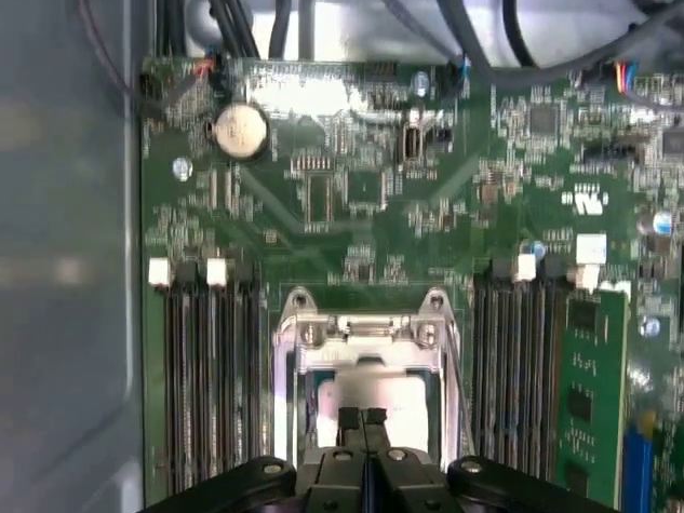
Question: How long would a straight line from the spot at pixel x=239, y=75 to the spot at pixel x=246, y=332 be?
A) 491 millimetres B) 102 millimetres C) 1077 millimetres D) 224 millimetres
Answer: B

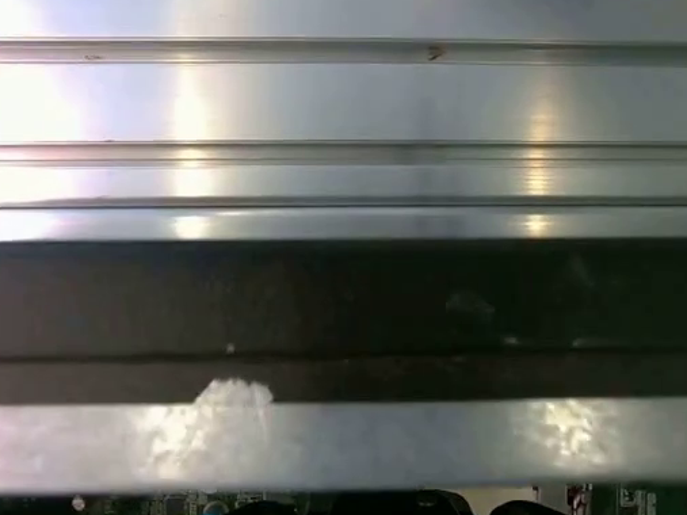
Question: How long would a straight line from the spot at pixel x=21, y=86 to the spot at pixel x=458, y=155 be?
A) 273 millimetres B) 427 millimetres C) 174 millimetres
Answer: C

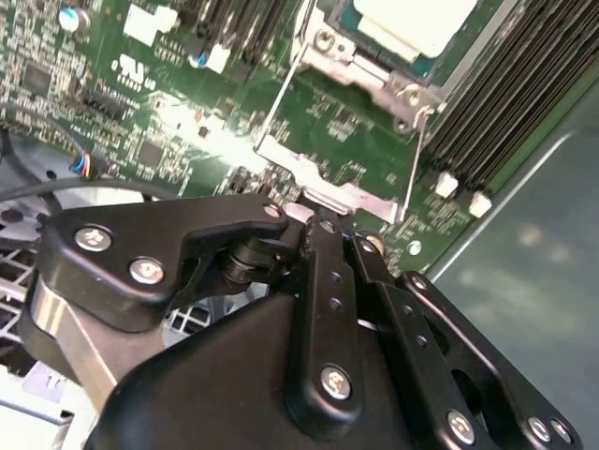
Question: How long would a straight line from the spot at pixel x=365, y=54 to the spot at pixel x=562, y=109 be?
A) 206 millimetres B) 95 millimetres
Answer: B

